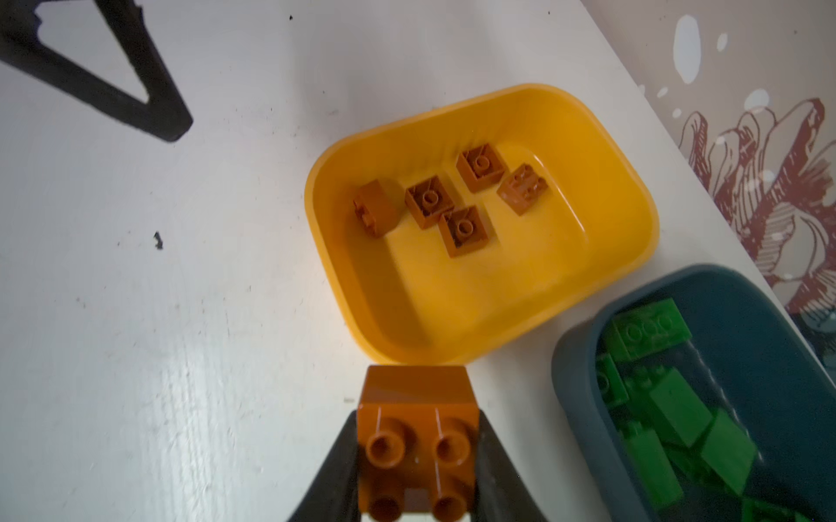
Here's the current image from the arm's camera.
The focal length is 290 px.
Prompt: Would the smaller green brick seen at column 648, row 329 have to move rightward in the picture to reach its centre?
Response: no

Prompt: A pointer held at the smaller green brick seen at column 648, row 329 should indicate the brown-orange lego seen at column 375, row 211. Which way in the image does it aim horizontally, right or left?
Response: left

Prompt: Suppose the wrist-camera picture is spun 180 degrees. Of the brown-orange lego seen at column 375, row 211 or the smaller green brick seen at column 648, row 329, which ends up closer to the image's top?
Response: the smaller green brick

